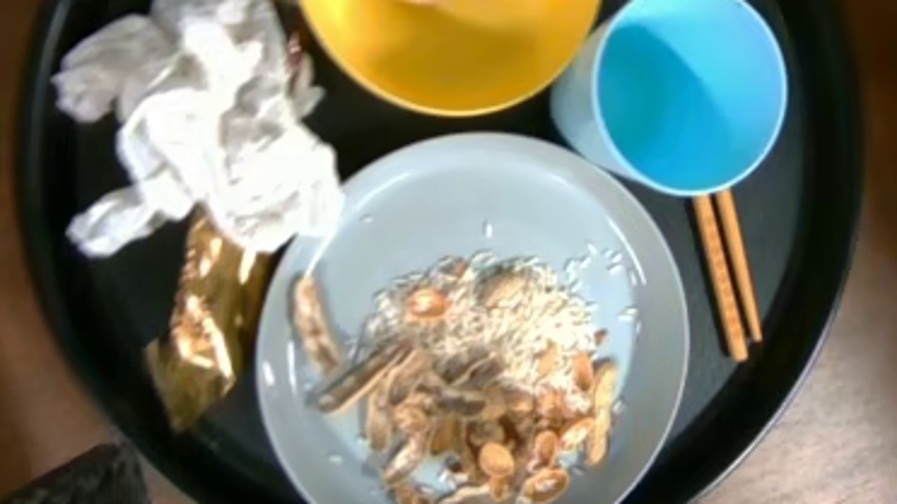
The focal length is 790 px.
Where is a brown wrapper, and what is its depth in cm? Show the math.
Location: (198, 358)
Opposite edges: (171, 425), (235, 243)
Apparent size = √((235 - 171)² + (425 - 243)²) = 193 px
Actual size ≈ 7.8 cm
Distance = focal length × actual size / apparent size = 790 × 7.8 / 193 = 31.9 cm
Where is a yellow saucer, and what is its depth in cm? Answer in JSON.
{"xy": [461, 56], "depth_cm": 32.3}
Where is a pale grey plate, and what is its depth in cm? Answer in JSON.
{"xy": [466, 194], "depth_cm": 34.7}
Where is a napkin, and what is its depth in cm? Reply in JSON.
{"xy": [186, 68], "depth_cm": 28.0}
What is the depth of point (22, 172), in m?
0.293
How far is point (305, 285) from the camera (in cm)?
32.5
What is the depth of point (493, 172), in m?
0.348
